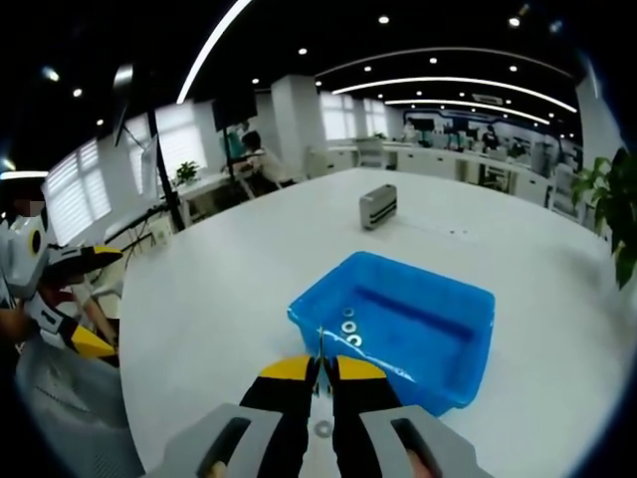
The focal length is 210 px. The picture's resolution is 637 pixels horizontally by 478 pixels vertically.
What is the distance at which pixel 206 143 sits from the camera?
132.08 inches

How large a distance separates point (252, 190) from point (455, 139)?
4.70 meters

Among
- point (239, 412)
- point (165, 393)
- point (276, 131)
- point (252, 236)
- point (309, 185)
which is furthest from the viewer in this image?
point (276, 131)

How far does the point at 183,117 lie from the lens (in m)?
2.81

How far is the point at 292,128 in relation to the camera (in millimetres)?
3538

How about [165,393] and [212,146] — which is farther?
[212,146]

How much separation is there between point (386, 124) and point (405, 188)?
6011mm

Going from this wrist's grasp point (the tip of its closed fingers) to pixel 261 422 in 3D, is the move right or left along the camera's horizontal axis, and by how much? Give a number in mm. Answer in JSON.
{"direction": "left", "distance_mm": 22}

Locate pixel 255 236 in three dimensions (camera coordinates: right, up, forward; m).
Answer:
(-0.146, 0.044, 0.456)

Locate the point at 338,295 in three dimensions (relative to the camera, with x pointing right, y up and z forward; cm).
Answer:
(2.1, -4.4, 23.3)

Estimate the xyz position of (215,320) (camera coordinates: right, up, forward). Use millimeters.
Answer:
(-140, -85, 247)

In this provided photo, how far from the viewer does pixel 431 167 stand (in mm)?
2126

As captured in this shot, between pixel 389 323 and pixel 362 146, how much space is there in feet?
9.88

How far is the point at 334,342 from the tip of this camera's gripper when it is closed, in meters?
0.03

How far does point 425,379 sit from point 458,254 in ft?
0.78

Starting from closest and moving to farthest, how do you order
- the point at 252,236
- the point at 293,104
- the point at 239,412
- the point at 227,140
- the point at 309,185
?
the point at 239,412
the point at 252,236
the point at 309,185
the point at 227,140
the point at 293,104

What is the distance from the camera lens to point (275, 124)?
4.09m

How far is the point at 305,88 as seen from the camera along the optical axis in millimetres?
3228

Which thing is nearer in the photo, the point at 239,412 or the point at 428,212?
the point at 239,412

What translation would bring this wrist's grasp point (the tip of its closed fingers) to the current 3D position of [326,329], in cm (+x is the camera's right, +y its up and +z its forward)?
(0.3, -1.6, 9.1)

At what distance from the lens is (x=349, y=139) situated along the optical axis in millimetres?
5147

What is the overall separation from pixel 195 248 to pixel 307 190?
0.45 m

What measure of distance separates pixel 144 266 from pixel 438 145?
5643 mm

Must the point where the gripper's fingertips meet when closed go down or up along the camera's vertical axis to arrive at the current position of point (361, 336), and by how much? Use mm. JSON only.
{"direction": "down", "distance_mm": 21}

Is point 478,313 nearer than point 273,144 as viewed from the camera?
Yes

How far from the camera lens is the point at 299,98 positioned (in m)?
3.24

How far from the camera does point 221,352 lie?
203mm
